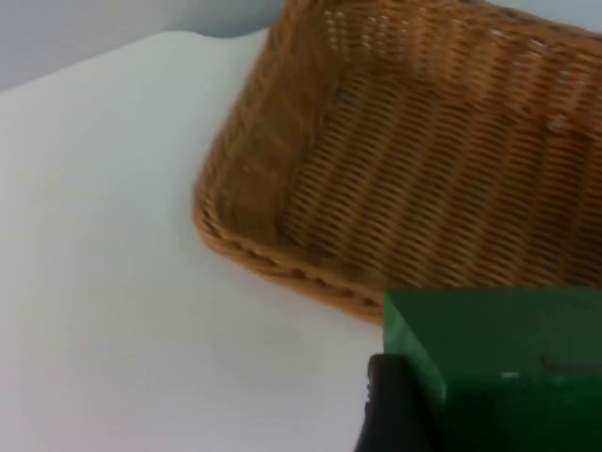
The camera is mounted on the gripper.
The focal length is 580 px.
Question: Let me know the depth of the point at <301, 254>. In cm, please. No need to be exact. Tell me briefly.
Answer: The camera is 33 centimetres from the point at <301, 254>.

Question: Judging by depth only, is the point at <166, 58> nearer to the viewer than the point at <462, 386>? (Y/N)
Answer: N

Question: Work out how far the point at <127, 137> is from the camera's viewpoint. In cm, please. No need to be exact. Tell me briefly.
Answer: 39 centimetres, roughly.

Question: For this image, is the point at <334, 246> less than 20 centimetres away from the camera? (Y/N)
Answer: N

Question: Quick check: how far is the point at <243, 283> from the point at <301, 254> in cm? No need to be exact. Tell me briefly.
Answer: Around 4 centimetres.

